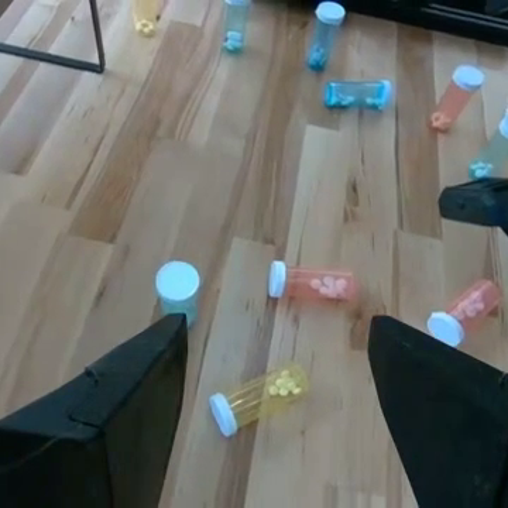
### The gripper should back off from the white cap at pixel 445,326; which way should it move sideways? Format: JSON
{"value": "left"}

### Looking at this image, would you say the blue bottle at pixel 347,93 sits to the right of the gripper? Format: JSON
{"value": true}

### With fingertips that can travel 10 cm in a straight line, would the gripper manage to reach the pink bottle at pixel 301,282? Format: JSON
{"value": false}

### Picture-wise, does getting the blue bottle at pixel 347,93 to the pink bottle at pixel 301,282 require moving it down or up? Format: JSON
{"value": "down"}

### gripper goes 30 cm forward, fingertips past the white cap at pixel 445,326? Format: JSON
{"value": true}

